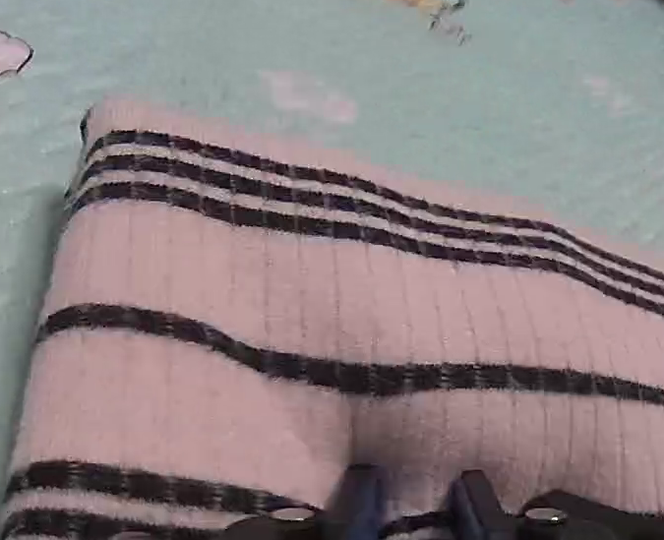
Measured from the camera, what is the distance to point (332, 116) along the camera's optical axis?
0.338 metres

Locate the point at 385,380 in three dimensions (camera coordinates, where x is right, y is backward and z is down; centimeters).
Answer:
(1.1, -15.3, 2.3)

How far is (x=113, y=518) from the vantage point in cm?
11.5

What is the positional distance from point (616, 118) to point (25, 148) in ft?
1.510

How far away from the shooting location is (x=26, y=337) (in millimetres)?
180

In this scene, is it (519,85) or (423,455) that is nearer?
(423,455)

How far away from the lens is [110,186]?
16.2 centimetres

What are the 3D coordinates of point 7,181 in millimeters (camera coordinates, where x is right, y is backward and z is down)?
(-104, -218, -29)

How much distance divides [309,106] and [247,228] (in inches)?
7.18

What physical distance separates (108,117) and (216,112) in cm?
12.3

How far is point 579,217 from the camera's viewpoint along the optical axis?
372 mm

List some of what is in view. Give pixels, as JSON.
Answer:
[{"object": "striped sweater", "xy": [380, 325]}]

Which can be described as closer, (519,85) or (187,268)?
(187,268)

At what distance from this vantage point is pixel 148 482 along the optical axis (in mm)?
122

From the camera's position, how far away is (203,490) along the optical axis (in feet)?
0.414

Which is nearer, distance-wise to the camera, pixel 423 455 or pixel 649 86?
pixel 423 455

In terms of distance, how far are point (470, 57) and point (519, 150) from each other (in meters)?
0.120

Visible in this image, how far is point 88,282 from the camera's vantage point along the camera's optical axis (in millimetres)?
143
